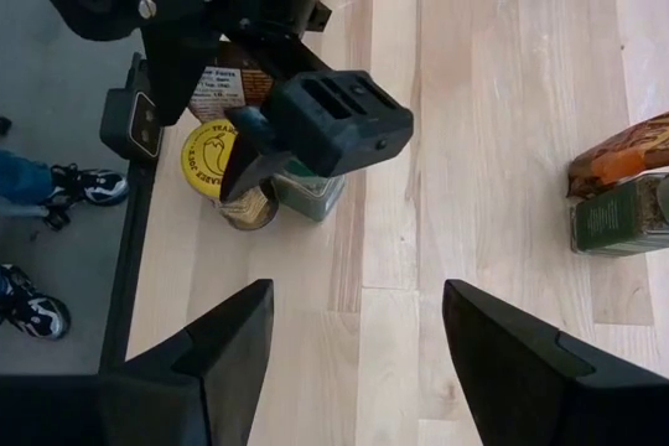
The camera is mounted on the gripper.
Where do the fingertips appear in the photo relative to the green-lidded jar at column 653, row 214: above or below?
In the photo, the fingertips are below the green-lidded jar at column 653, row 214.
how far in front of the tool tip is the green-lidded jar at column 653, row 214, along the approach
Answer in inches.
5.5in.
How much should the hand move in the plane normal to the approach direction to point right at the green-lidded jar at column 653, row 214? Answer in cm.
You'd move 19.8cm right and 2.7cm down.
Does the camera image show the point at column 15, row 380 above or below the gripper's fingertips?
The point at column 15, row 380 appears below the gripper's fingertips in the camera image.
